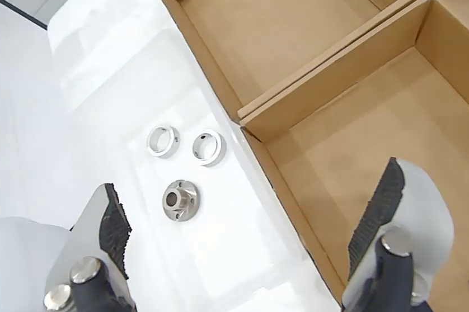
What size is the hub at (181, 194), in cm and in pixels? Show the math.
Real span ≈ 5.5 cm
Edges: (181, 180), (181, 221)
Span in the image = 221 − 180 = 41 px
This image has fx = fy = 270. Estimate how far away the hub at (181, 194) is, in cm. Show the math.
Distance from the camera = focal length × real span / span in the image = 270 × 5.5 / 41 = 36.2 cm
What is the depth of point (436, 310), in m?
0.237
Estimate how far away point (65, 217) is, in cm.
148.4
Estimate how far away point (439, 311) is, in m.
0.236
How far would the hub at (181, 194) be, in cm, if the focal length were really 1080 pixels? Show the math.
Distance from the camera = focal length × real span / span in the image = 1080 × 5.5 / 41 = 144.9 cm
